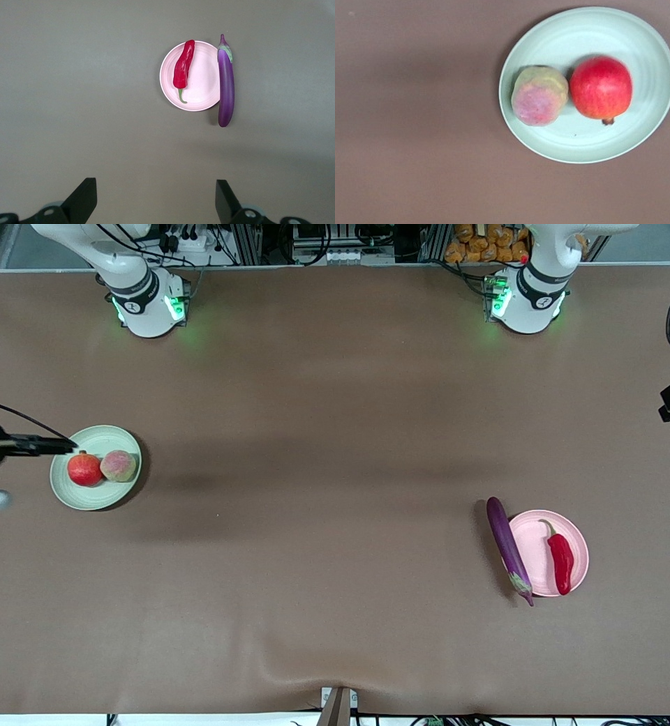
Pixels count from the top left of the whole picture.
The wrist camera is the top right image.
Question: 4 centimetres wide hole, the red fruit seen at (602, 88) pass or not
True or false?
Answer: false

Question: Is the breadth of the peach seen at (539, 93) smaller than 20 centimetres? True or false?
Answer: true

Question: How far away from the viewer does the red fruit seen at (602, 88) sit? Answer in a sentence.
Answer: In this image, the depth of the red fruit seen at (602, 88) is roughly 41.3 centimetres.

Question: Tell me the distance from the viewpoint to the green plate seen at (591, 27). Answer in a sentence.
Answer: Relative to the camera, the green plate seen at (591, 27) sits at a depth of 43.5 centimetres.

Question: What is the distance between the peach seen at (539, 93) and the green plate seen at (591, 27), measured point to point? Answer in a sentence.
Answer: The estimated distance from the green plate seen at (591, 27) to the peach seen at (539, 93) is 10.7 centimetres.

